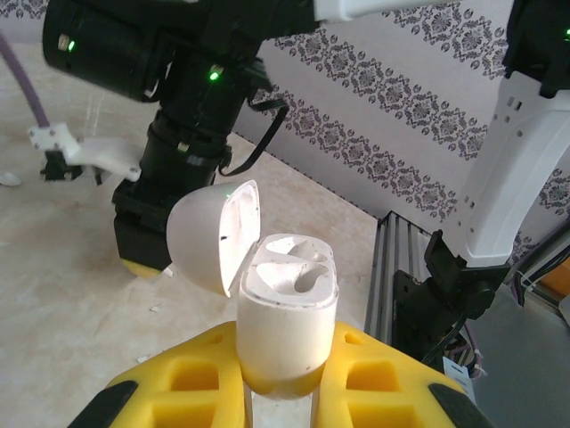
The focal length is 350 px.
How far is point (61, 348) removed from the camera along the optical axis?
267 mm

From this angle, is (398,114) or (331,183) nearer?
(398,114)

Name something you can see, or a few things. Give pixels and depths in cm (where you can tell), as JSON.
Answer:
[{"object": "white charging case", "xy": [287, 325], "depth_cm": 6.4}, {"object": "tiny white fleck", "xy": [7, 178]}]

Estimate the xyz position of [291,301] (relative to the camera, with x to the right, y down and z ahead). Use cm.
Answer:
(0.2, 1.6, 6.5)

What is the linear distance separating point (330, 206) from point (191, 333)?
39.0cm

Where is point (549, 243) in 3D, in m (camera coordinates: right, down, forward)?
(0.531, 0.053, 0.681)

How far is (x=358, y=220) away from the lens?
0.66 meters

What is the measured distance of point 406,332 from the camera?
1.505ft

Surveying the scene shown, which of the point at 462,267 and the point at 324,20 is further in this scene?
the point at 462,267

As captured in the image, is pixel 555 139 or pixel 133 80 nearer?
pixel 133 80

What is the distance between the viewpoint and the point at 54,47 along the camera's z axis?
20.5 cm

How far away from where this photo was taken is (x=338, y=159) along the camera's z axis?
0.74m

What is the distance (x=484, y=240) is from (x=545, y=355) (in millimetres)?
385

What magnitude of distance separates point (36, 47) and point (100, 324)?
22.39 inches

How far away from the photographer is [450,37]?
1.945ft

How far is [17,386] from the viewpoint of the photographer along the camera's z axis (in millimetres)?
238

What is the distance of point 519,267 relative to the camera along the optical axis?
719 millimetres

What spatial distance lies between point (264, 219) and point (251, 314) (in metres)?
0.46
